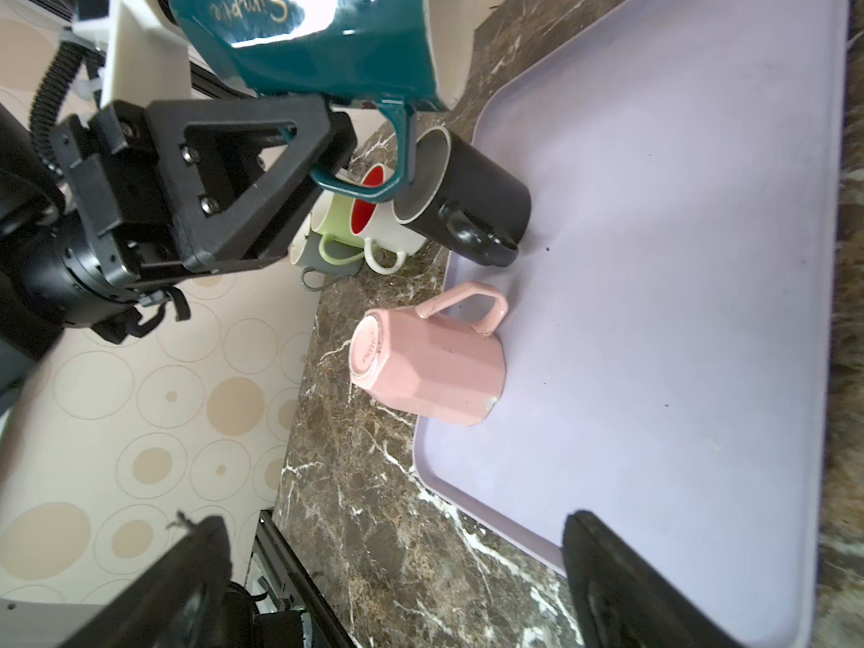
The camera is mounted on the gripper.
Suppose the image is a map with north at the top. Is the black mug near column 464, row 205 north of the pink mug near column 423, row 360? yes
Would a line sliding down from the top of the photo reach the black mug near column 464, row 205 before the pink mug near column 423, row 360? yes
